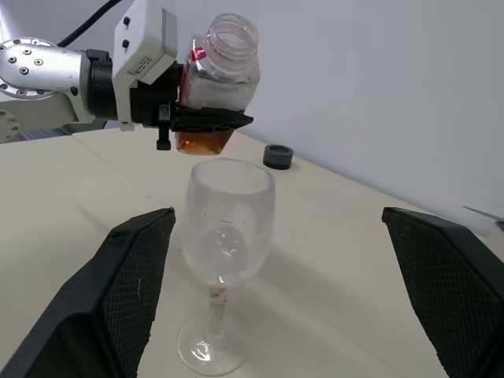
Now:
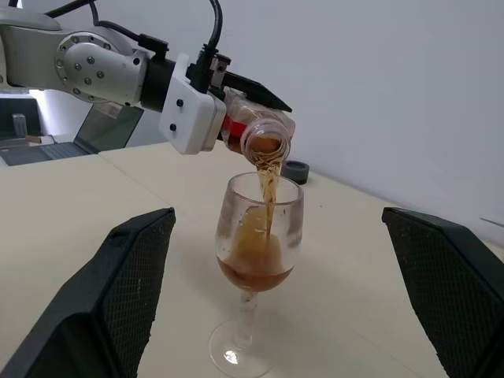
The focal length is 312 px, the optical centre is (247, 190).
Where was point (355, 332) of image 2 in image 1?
[331, 325]
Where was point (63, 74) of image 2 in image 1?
moved
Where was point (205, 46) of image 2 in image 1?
moved
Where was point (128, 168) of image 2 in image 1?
[104, 151]
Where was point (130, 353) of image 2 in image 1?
on the gripper
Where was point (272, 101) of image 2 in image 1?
moved
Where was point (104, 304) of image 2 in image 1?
on the gripper
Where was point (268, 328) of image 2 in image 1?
[240, 322]
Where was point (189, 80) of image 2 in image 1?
moved
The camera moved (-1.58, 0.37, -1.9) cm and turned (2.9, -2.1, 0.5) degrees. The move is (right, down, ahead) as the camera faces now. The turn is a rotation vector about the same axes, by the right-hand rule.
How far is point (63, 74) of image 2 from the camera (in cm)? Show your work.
In image 1: it moved, so can't triangulate
Depth ≈ 24.1 cm
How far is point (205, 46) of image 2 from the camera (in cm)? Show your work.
In image 1: it moved, so can't triangulate
Depth ≈ 22.0 cm
